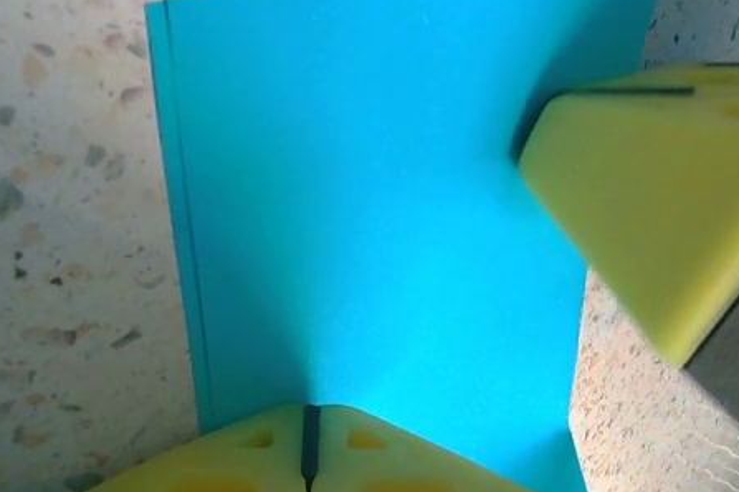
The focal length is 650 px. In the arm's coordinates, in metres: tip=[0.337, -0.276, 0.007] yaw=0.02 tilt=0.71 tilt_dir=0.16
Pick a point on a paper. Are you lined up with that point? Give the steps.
Paper: at (376, 266)
Where the gripper would land if lowered straight down: (302, 434)
Gap right in the image ≈ 0.013 m
Gap up in the image ≈ 0.023 m
Image right, in the arm's axes = (cos(yaw), sin(yaw)) = (cos(0.02), sin(0.02)) = (1.000, 0.020)
Image up, in the arm's axes = (-sin(yaw), cos(yaw)) = (-0.020, 1.000)
Move = gap right · image right + gap up · image up = 0.013 · (1.000, 0.020) + 0.023 · (-0.020, 1.000) = (0.013, 0.023) m
Goal = tip + move = (0.337, -0.276) + (0.013, 0.023) = (0.350, -0.253) m
Length of the move = √(0.013² + 0.023²) = 0.026 m
Lined up (within 0.02 m)? 0.026 ≥ 0.02, so no
